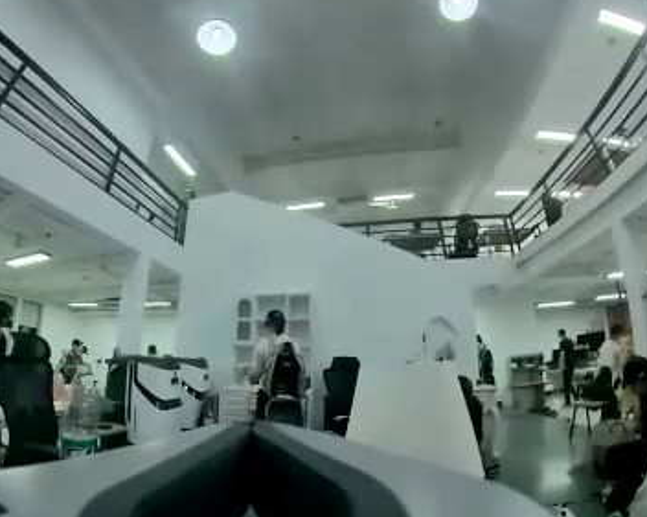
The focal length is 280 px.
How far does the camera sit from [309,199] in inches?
331.36

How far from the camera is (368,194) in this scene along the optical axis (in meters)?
8.446

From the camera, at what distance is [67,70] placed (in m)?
2.074

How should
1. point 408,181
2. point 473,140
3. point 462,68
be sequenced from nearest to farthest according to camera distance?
point 462,68, point 473,140, point 408,181

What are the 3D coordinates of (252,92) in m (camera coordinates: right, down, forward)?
(-1.219, -3.231, 4.912)

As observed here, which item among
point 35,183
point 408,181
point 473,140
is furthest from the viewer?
point 408,181

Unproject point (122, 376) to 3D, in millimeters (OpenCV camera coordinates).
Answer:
(-1818, 1082, 1969)

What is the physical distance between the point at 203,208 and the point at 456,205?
22.584ft

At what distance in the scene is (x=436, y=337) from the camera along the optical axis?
3288mm

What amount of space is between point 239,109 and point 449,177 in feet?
19.024

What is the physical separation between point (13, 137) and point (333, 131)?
19.353 feet

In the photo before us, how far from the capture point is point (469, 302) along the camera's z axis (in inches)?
135.65

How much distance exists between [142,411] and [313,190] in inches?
283.43

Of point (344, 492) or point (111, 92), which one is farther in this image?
point (111, 92)

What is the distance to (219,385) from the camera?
303.1 centimetres

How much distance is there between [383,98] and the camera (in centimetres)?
544.9

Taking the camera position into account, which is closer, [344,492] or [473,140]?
[344,492]

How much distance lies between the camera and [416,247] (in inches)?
217.85

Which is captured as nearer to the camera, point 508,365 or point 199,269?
point 199,269

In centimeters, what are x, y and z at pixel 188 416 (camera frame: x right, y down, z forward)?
(-139.5, 171.4, 245.0)

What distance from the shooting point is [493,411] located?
8.459 feet

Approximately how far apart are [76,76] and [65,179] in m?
1.612

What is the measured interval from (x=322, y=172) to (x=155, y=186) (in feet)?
14.290
